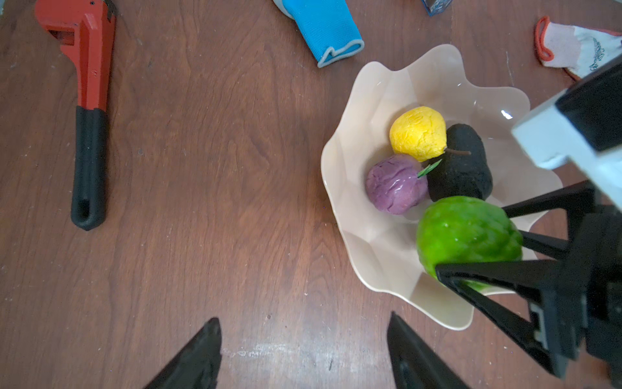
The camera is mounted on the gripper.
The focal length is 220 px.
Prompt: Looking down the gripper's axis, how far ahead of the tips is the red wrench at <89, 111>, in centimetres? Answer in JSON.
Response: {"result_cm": 16.7}

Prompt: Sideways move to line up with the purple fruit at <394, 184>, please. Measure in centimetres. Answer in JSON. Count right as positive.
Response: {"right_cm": 8.8}

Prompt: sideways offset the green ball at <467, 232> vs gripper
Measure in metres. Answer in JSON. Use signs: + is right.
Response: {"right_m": 0.132}

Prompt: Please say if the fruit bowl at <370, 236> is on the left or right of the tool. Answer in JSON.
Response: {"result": "right"}

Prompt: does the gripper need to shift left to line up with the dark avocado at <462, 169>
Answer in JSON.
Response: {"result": false}

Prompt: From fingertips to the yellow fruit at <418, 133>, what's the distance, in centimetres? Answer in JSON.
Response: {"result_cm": 21.1}

